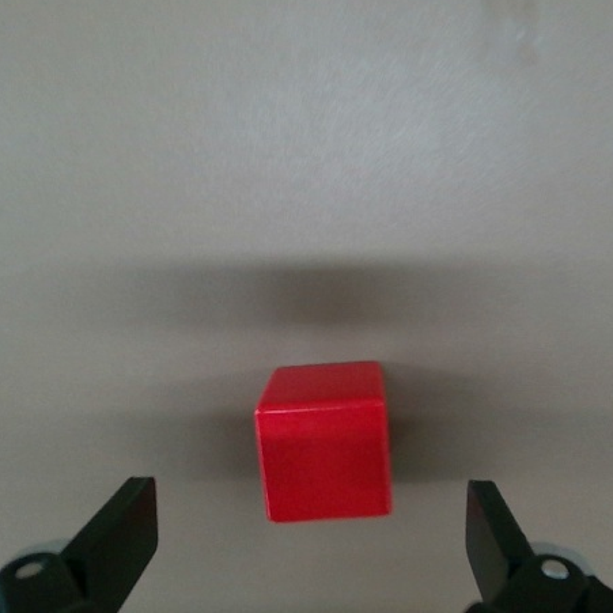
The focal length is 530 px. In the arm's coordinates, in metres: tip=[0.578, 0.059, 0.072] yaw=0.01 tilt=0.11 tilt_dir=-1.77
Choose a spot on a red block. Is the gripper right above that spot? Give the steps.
Red block: pixel (320, 415)
Spot straight below the gripper: (321, 438)
Offset right in the picture ~ 0.000 m
Offset up in the picture ~ 0.009 m
Picture right, in the arm's axes = (cos(yaw), sin(yaw)) = (cos(0.01), sin(0.01)) = (1.000, 0.010)
Picture up, in the arm's axes = (-sin(yaw), cos(yaw)) = (-0.010, 1.000)
Move = offset right * picture right + offset up * picture up = 0.000 * (1.000, 0.010) + 0.009 * (-0.010, 1.000) = (0.000, 0.009) m
Target = tip + move = (0.578, 0.059) + (0.000, 0.009) = (0.578, 0.068) m
Distance to move = sqrt(0.000**2 + 0.009**2) = 0.009 m
Lined up (within 0.02 m)? 0.009 < 0.02, so yes
